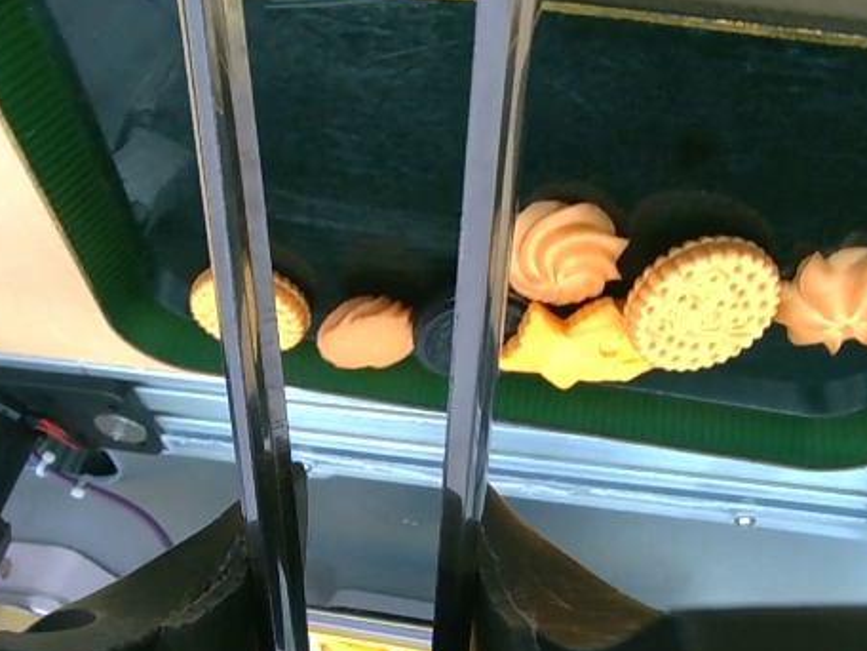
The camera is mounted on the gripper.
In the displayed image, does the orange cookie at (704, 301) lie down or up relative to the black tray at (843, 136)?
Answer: down
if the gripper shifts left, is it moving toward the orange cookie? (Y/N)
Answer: N
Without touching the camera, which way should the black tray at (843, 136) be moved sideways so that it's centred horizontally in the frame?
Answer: left
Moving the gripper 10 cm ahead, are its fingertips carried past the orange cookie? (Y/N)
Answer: Y
